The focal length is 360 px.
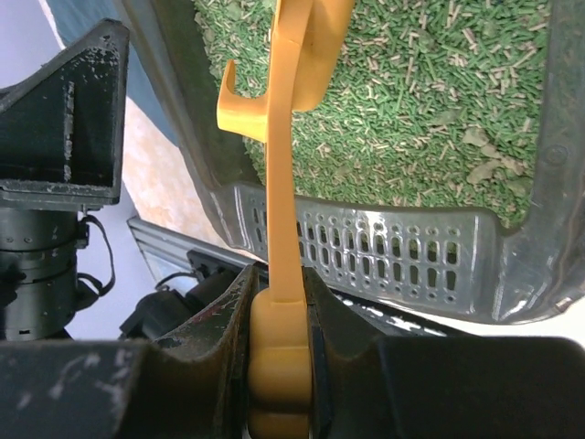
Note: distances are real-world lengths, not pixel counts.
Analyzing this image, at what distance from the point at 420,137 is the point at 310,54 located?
3.87 inches

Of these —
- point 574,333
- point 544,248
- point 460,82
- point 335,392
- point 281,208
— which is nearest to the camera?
point 335,392

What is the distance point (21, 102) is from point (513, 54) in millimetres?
222

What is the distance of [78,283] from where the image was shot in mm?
266

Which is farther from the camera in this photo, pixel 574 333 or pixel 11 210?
pixel 574 333

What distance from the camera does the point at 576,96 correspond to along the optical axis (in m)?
0.105

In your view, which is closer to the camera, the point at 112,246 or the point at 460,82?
the point at 460,82

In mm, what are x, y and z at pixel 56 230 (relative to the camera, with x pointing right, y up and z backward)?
(-146, -5, -219)

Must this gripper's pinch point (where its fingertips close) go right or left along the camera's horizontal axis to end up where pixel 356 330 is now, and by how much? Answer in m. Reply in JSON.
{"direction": "right", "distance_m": 0.018}

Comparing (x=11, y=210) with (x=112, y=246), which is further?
(x=112, y=246)

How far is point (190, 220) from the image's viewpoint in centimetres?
51.5

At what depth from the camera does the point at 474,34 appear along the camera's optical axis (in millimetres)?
159

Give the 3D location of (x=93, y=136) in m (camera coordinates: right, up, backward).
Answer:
(-0.100, 0.043, -0.179)

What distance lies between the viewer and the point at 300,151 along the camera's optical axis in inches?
10.63

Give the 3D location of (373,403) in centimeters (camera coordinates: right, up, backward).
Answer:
(1.0, -2.3, -4.6)

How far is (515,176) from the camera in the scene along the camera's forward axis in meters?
0.191

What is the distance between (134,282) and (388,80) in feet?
2.272

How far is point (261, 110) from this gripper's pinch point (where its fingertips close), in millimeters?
64

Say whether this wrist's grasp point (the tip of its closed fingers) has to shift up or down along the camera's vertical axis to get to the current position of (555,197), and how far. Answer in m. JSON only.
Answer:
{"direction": "up", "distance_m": 0.029}

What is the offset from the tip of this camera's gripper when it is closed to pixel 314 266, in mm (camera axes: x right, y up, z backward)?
(19, -10, -95)

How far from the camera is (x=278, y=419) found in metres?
0.084

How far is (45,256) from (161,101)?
0.402 ft

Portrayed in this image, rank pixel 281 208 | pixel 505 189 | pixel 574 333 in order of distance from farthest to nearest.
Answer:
pixel 574 333 > pixel 505 189 > pixel 281 208

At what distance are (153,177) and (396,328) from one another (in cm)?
39.2

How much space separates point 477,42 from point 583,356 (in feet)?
0.546

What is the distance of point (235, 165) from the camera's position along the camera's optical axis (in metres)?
0.304

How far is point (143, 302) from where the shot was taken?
1.409 feet
